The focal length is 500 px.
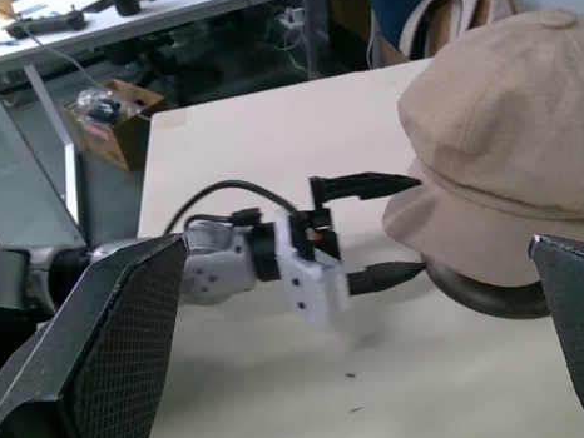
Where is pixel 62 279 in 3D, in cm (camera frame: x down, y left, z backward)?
(4.9, 18.6, -39.7)

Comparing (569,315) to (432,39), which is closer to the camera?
(569,315)

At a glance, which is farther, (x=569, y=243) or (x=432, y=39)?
(x=432, y=39)

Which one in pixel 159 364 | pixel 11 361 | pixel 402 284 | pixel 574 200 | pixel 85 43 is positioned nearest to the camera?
pixel 11 361

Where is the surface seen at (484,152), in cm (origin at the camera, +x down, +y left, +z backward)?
(-4.7, -13.4, -34.3)

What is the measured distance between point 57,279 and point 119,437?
36.8cm

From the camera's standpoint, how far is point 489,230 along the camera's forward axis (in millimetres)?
374

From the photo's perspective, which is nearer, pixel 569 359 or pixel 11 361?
pixel 11 361

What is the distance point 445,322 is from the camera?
0.44 meters

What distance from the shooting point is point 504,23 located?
384 mm

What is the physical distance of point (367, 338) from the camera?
44.1cm

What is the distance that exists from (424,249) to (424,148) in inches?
3.45

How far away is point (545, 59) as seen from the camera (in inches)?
13.22

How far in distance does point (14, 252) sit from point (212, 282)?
16.4cm

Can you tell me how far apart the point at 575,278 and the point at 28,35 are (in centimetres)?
145.1

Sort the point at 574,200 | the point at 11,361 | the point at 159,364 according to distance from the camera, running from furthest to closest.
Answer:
the point at 574,200
the point at 159,364
the point at 11,361

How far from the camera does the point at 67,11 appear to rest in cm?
128.9

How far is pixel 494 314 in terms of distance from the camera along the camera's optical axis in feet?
1.44

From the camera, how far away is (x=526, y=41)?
35.2 centimetres

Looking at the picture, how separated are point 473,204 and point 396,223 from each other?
7.1cm

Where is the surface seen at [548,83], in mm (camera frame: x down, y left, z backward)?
(-90, -171, -326)

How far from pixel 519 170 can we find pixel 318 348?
0.731 ft

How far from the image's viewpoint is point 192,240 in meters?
0.41
